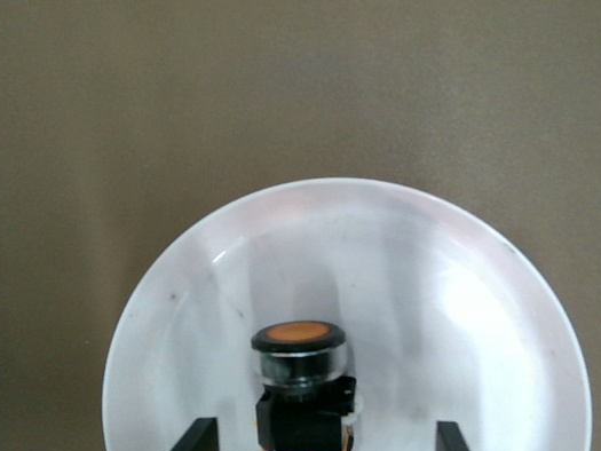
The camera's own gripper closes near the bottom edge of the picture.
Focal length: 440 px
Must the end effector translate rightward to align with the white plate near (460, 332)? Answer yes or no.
yes
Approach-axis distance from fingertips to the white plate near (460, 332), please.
approx. 1.4 centimeters
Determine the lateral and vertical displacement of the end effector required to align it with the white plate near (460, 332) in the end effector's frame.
5.0 centimeters right and 3.6 centimeters up
